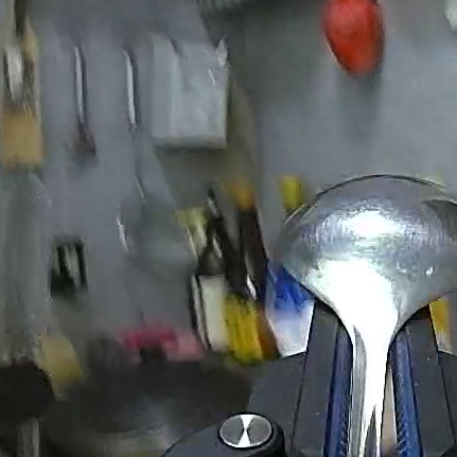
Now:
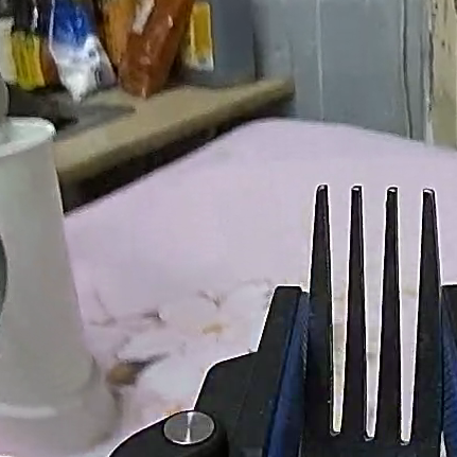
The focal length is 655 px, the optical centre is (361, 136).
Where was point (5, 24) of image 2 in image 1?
[218, 289]
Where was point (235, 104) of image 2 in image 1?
out of view
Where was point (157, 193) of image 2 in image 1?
out of view
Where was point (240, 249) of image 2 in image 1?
out of view
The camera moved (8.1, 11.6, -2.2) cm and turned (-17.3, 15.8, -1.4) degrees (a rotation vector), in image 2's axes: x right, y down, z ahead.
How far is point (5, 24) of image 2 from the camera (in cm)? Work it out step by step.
Same point in image 1: (218, 289)
Lens distortion: too large to triangulate
Depth by eye ≈ 90.2 cm
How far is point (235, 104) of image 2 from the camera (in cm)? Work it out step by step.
Same point in image 1: out of view, so can't triangulate
Depth by eye ≈ 83.7 cm
